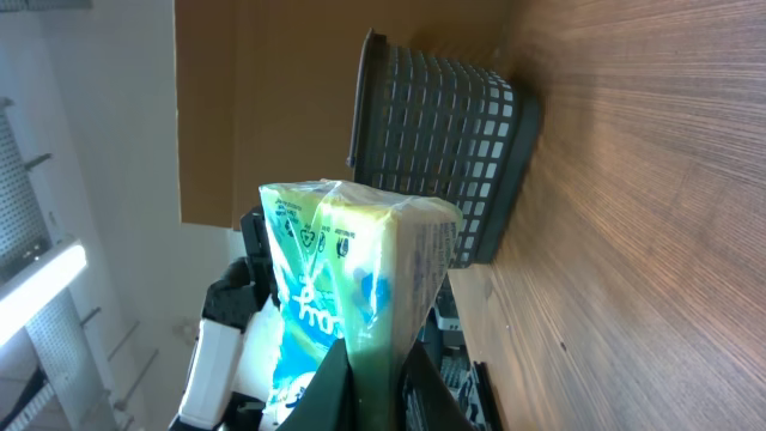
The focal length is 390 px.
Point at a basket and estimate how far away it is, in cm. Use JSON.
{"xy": [445, 121], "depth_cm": 58.2}
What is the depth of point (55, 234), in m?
2.242
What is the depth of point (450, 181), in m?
0.634
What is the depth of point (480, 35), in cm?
85.7
